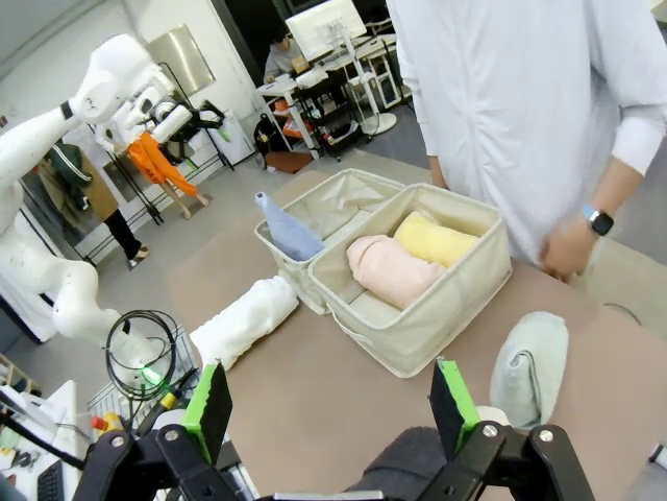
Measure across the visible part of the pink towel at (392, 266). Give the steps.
Real size ≈ 9.2 cm
Endpoints: (377, 294), (403, 247)
Size in pixels = √((403 - 377)² + (294 - 247)²) = 54 px
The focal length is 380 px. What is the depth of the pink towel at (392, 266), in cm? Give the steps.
Distance = focal length · real size / size in pixels = 380 · 9.2 / 54 = 64.7 cm
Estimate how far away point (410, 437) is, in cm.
43.9
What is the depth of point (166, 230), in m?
3.860
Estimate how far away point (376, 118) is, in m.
3.330
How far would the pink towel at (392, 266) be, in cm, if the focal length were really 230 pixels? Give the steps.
Distance = focal length · real size / size in pixels = 230 · 9.2 / 54 = 39.2 cm
